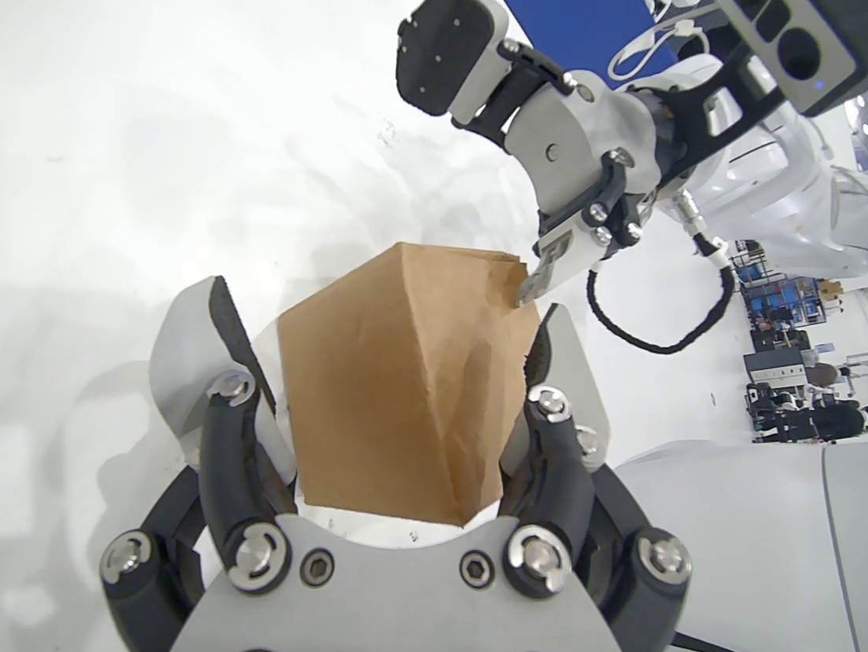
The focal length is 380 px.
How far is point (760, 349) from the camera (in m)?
5.426
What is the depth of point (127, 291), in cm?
13.1
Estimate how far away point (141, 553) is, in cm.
7.0
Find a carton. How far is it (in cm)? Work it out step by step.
Location: (393, 417)
Edges: (378, 514), (419, 245)
Apparent size = sqrt((419 - 378)^2 + (514 - 245)^2) = 272 px
Real size ≈ 8.4 cm
Distance from the camera = focal length * real size / apparent size = 380 * 8.4 / 272 = 11.7 cm
